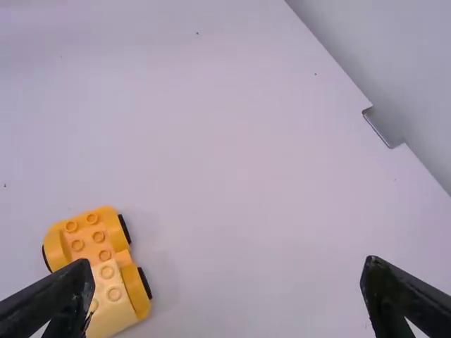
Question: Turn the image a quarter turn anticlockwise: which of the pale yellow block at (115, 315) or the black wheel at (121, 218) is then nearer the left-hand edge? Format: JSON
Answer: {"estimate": "the black wheel"}

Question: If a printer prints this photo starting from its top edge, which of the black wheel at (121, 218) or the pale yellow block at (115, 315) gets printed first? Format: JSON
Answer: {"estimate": "the black wheel"}

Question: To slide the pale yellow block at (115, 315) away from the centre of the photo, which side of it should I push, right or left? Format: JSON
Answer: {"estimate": "right"}

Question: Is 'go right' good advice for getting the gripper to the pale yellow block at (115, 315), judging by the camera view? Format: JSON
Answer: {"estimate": "no"}

